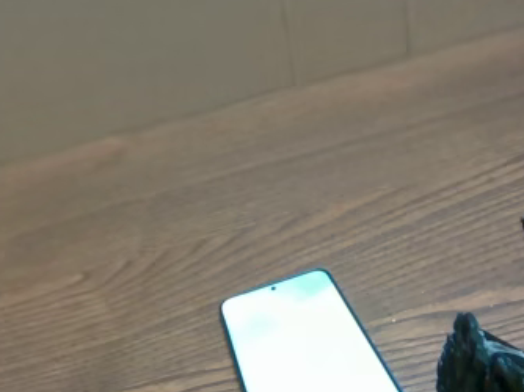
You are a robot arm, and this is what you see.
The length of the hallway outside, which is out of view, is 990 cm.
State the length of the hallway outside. 990 cm
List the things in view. A phone, a wood-grain surface, a plain greyish-beige area behind it and a dark object at the right edge.
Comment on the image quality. The image is somewhat soft and blurry, and the brightest area is washed out.
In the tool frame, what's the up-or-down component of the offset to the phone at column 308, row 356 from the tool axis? Go 14.5 cm down.
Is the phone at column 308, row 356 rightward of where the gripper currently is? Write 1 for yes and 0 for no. 1
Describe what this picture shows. A phone with a bright, pale screen lies on a brown wood-grain surface in front of a plain greyish-beige background, with a dark object at the lower right edge.
